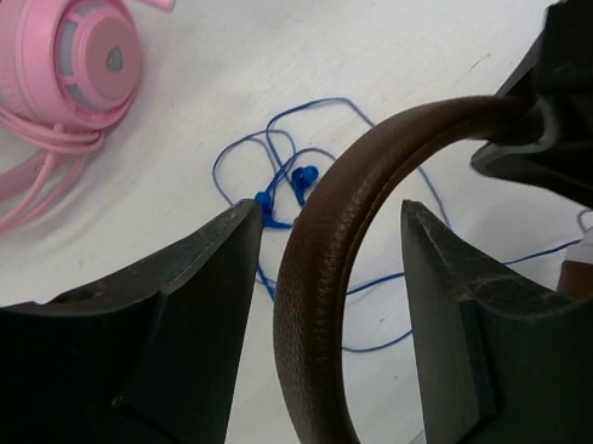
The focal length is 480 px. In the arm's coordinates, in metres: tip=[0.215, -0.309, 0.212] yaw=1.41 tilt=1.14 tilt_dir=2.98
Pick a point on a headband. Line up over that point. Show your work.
Headband: pixel (332, 263)
Spot straight below the gripper: (329, 211)
Error right in the picture ~ 0.002 m
Error up in the picture ~ -0.018 m
Picture right, in the arm's axes = (cos(yaw), sin(yaw)) = (cos(1.41), sin(1.41)) = (0.160, 0.987)
Picture up, in the arm's axes = (-sin(yaw), cos(yaw)) = (-0.987, 0.160)
Move = error right * picture right + error up * picture up = 0.002 * (0.160, 0.987) + (-0.018) * (-0.987, 0.160) = (0.018, -0.001) m
Target = tip + move = (0.215, -0.309) + (0.018, -0.001) = (0.233, -0.310) m
Distance to move = sqrt(0.018**2 + (-0.001)**2) = 0.018 m
Lined up to begin with (within 0.02 m)? 0.018 < 0.02, so yes
